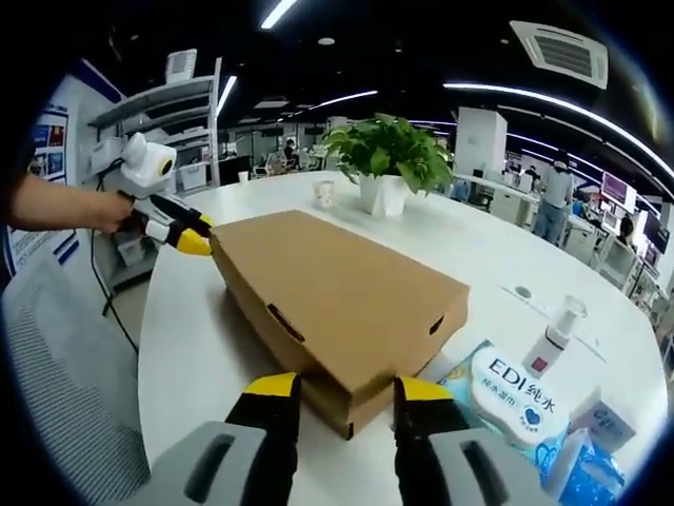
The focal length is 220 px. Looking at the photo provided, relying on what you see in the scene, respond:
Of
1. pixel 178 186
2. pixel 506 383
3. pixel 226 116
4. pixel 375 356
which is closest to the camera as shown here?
pixel 375 356

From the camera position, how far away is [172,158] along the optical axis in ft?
0.66

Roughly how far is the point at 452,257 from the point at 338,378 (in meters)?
0.42

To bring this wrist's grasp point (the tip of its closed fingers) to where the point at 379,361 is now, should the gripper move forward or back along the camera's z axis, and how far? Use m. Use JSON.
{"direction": "back", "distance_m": 0.028}

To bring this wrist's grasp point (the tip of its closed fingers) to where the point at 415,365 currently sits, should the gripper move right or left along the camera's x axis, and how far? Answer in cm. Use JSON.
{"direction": "right", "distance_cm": 3.1}

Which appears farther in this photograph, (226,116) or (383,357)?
(226,116)

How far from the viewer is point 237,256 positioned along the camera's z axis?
0.590 ft

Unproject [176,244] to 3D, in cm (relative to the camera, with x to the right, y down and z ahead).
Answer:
(-21.0, -3.6, 21.3)

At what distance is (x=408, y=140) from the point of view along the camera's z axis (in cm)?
49.9

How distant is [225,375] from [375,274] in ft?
0.61

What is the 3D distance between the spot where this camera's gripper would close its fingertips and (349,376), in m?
0.04

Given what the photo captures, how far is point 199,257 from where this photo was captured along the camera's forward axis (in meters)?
0.40

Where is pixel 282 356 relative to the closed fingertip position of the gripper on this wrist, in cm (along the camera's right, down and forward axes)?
(-5.2, -0.2, 0.4)

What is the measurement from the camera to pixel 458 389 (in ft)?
0.43

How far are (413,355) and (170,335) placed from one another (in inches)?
11.76

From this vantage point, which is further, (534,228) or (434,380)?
(534,228)

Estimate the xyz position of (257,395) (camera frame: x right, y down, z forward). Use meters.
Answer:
(-0.039, 0.054, 0.082)

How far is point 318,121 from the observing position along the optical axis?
5.50 m

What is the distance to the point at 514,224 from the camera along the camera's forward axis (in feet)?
7.56

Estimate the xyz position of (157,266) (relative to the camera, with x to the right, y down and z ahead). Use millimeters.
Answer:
(-432, -16, 370)

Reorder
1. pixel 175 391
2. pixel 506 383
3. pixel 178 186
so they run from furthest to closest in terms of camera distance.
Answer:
pixel 178 186 > pixel 175 391 > pixel 506 383

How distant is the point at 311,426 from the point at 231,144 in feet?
22.70

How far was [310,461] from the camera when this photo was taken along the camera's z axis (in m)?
0.13

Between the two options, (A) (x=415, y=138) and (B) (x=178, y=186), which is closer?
(A) (x=415, y=138)

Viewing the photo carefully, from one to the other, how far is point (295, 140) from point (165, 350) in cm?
676.3

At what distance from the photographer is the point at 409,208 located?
752 millimetres

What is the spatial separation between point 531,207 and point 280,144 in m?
6.37
